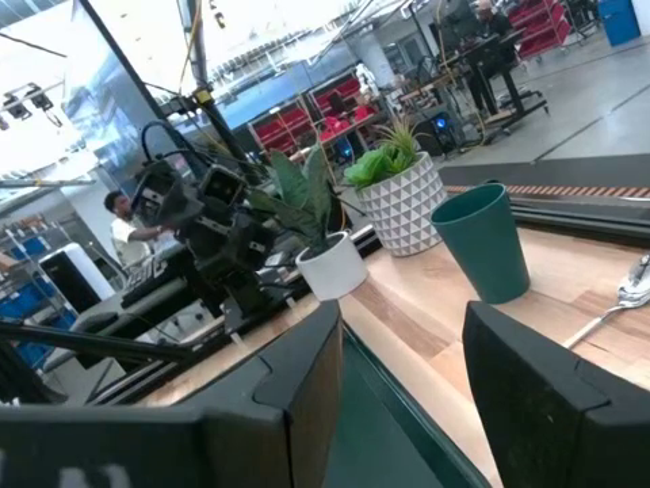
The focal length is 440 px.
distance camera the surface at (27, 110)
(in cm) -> Approximately 367.8 cm.
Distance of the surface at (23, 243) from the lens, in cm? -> It's about 372.8 cm away.
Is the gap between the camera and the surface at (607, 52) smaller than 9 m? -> yes
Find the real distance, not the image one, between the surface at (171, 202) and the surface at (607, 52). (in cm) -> It's about 545.2 cm.
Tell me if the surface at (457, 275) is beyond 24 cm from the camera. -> yes
